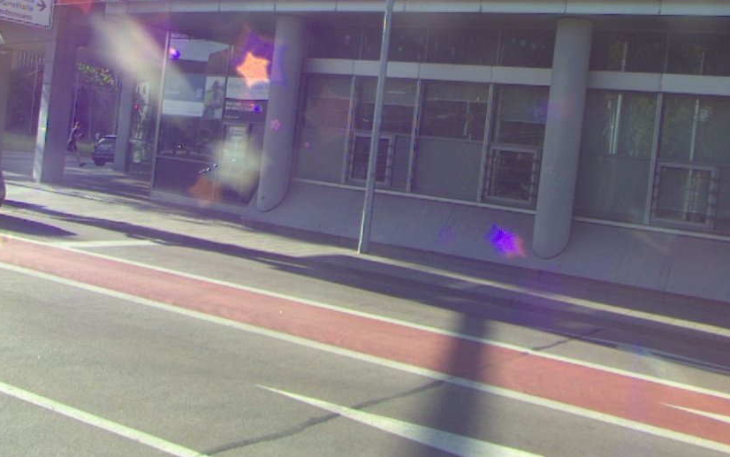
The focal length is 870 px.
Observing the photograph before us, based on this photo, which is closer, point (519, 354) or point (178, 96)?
point (519, 354)

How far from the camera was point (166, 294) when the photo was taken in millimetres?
9540

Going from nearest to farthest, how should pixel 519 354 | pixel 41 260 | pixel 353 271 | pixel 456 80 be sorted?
pixel 519 354 < pixel 41 260 < pixel 353 271 < pixel 456 80

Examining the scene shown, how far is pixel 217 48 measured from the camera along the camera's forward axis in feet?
69.5

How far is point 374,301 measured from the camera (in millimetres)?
11128

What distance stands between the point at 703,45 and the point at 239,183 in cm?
1071

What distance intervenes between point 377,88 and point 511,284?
13.6 ft

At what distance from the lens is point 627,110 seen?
15153mm

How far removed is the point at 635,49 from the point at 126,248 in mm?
9020

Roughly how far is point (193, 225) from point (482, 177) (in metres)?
5.70

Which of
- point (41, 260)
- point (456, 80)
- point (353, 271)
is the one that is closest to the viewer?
point (41, 260)

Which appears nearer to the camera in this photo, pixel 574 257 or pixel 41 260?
pixel 41 260

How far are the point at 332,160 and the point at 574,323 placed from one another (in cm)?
771

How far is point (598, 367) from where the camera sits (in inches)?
344

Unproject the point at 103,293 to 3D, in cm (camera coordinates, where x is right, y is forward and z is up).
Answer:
(-275, 913, -64)

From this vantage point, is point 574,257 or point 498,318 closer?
point 498,318

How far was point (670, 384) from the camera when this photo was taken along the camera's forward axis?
27.4ft

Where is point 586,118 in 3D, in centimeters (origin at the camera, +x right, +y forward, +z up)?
(392, 1552, 190)

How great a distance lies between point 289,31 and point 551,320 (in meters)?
8.78

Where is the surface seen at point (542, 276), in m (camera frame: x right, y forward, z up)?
(2.96, 14.76, -0.76)

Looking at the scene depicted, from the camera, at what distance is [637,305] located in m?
13.3

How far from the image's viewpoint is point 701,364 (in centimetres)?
988

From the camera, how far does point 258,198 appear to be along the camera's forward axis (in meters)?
18.2
